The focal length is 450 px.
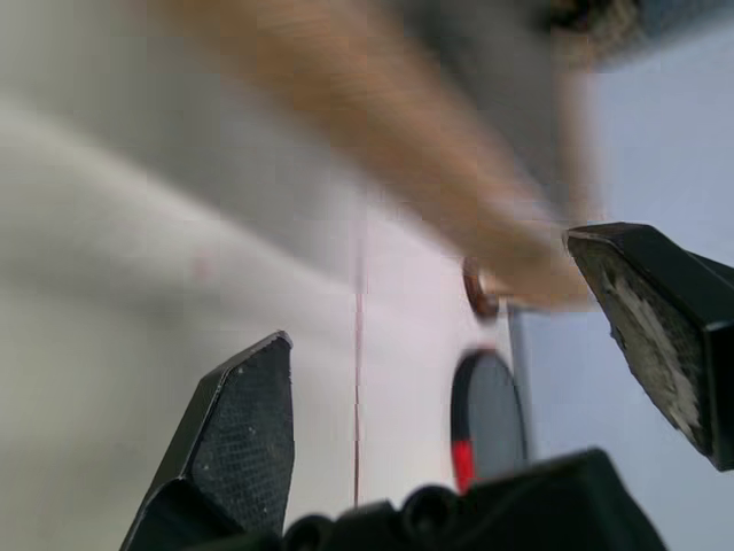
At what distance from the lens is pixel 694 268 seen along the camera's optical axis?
0.067 m

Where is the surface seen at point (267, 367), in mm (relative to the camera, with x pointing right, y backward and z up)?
(-20, -98, -20)

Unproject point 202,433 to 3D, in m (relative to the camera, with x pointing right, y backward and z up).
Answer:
(-0.026, -0.074, -0.026)

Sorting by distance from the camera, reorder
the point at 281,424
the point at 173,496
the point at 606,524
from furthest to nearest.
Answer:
the point at 281,424, the point at 173,496, the point at 606,524

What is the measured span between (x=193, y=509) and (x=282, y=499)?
0.023m

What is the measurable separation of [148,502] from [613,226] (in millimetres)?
93

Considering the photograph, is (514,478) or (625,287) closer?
(514,478)

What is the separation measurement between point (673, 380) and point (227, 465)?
74 millimetres

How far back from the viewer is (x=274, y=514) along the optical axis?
83 millimetres

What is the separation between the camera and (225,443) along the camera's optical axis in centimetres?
7.7

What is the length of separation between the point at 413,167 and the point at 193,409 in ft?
0.208

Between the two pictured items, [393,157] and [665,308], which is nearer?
[665,308]

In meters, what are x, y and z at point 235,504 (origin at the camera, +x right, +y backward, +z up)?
(-0.021, -0.074, -0.038)

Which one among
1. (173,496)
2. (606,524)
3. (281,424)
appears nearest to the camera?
(606,524)

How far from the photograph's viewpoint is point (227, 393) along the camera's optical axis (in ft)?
0.272

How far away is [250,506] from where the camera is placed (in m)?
0.077

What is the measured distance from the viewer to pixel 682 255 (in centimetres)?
7.0

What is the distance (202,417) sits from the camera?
0.250 feet

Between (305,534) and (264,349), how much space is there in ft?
0.151

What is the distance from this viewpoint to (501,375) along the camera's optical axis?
1.481 feet

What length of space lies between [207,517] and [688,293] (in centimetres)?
8.1

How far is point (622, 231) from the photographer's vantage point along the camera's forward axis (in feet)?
0.268
